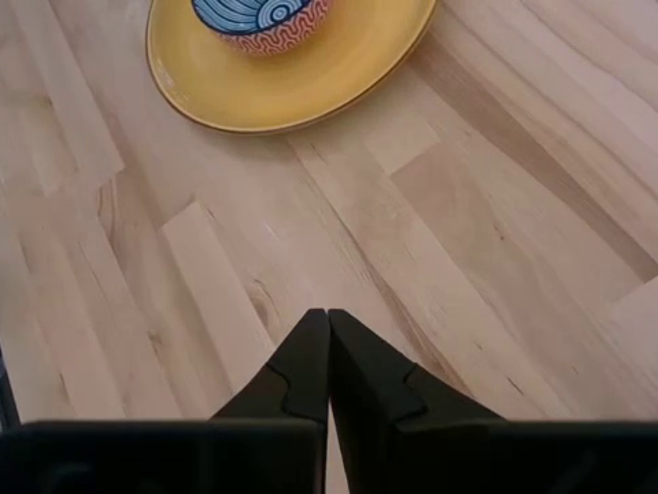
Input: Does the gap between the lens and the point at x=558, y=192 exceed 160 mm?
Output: Yep
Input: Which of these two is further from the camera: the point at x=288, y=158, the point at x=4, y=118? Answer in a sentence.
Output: The point at x=4, y=118 is more distant.
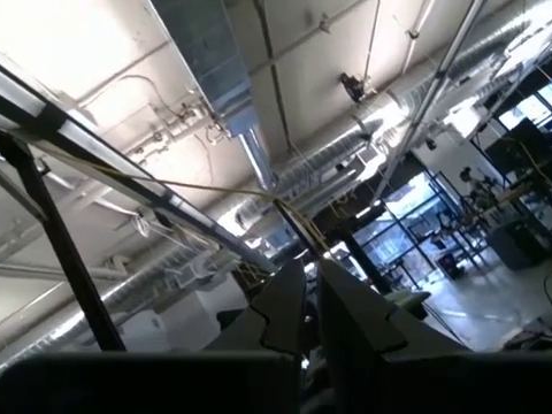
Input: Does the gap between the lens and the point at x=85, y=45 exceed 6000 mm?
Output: Nope
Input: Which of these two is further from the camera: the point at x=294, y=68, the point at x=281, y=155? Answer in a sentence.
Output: The point at x=281, y=155 is more distant.
